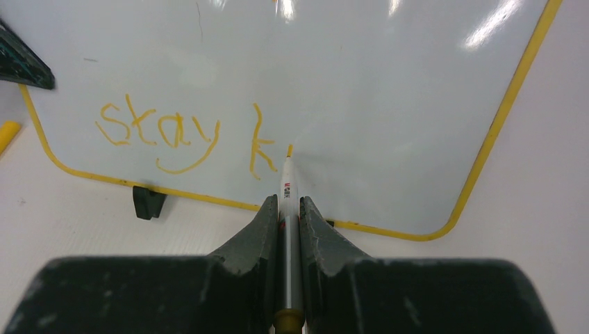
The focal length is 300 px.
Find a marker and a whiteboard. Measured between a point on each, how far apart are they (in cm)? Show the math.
Marker: at (289, 314), depth ~ 8.0 cm
Whiteboard: at (203, 83), depth ~ 21.3 cm
Difference across the image ~ 11.8 cm
Depth difference = 21.3 - 8.0 = 13.3 cm
Total distance = sqrt(difference across the image**2 + depth difference**2) = sqrt(11.8**2 + 13.3**2) = 17.8 cm
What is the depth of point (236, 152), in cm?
23.5
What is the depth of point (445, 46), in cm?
17.4
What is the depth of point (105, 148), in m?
0.259
